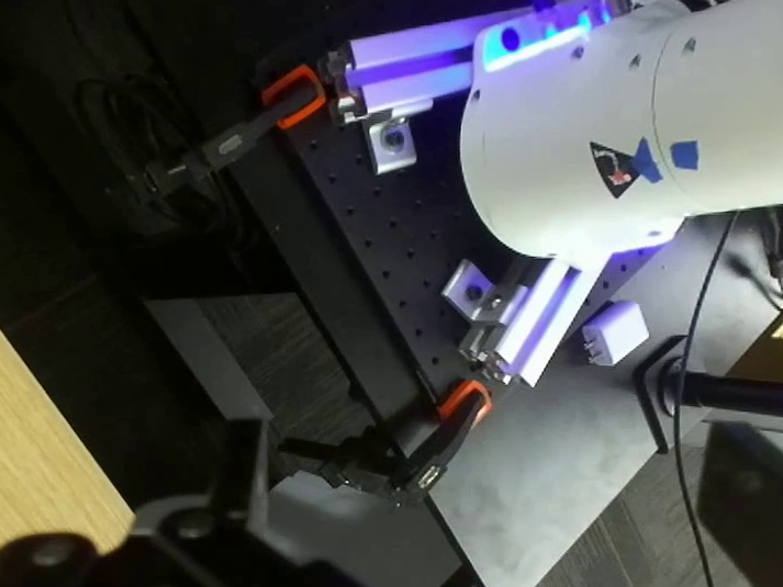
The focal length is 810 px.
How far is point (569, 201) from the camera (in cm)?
50.8
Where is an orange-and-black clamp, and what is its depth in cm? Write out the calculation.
Location: (292, 99)
Opposite edges: (150, 188), (320, 81)
Apparent span = √((320 - 150)² + (188 - 81)²) = 201 px
Physical span ≈ 13.8 cm
Depth = focal length · physical span / apparent span = 810 · 13.8 / 201 = 55.6 cm
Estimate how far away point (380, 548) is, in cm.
102.5
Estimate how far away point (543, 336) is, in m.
0.597
